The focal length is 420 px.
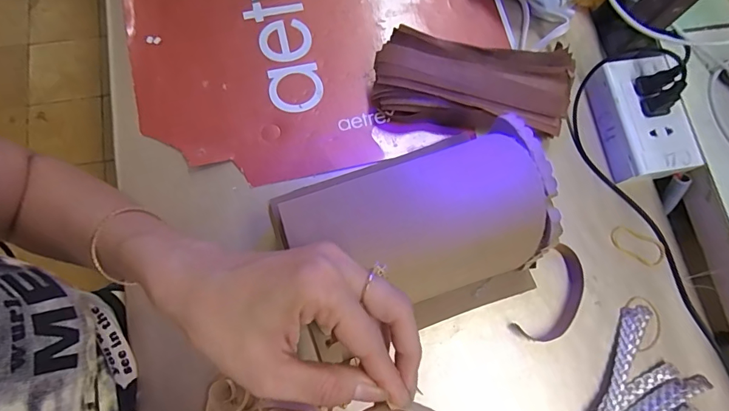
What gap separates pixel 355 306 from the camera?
0.196 m

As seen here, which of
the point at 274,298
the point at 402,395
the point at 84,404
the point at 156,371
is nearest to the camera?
the point at 274,298

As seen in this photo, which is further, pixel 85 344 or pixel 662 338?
pixel 662 338

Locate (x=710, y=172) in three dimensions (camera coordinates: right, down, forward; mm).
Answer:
(338, -32, 411)

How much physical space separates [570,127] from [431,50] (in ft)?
0.556

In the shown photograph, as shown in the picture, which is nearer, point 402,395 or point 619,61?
point 402,395

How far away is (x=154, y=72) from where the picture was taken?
43.8 cm

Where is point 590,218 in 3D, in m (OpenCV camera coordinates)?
(0.227, 0.013, 0.424)

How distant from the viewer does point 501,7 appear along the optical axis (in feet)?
1.561

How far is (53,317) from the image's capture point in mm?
223

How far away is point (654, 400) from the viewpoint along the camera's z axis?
37.5 cm

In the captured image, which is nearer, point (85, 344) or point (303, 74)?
point (85, 344)

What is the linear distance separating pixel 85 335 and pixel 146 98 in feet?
0.878

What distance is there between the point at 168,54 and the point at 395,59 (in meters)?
0.240

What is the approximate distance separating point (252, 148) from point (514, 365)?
1.059ft

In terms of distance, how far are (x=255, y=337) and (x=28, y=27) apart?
1515 mm

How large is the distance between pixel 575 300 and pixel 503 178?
17.6cm

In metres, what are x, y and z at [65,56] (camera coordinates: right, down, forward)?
(-0.874, -0.436, 1.234)

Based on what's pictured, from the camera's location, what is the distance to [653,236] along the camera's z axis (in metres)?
0.423

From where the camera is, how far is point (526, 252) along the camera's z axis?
0.347m

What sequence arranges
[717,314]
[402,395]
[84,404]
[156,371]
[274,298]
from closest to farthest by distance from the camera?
[274,298]
[402,395]
[84,404]
[156,371]
[717,314]

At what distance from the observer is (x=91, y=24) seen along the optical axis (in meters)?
1.273

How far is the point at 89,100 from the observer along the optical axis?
120.1 centimetres
